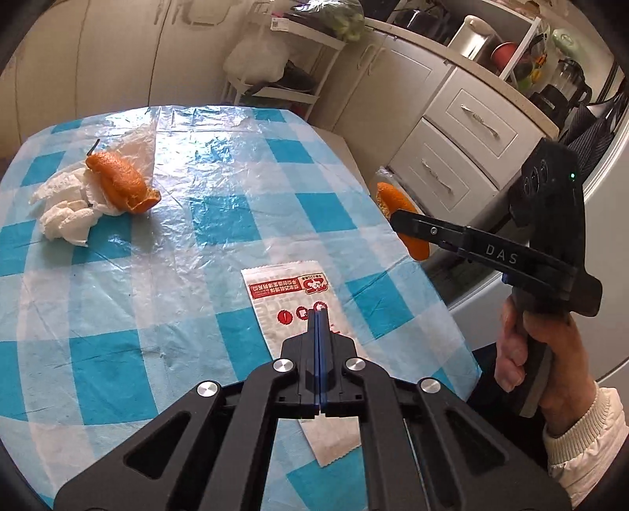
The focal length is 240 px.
**What depth would a depth sensor at the camera report for point (158, 147) in cm?**
21.6

**What depth would a depth sensor at the camera report for point (120, 319) in cm?**
11.5

**What depth would a depth sensor at the camera report for point (440, 110) in cm?**
55.7

**What depth would a depth sensor at the camera report for point (224, 113) in cm?**
30.2

**What depth would a depth sensor at the camera report for point (386, 452) in cm?**
4.0

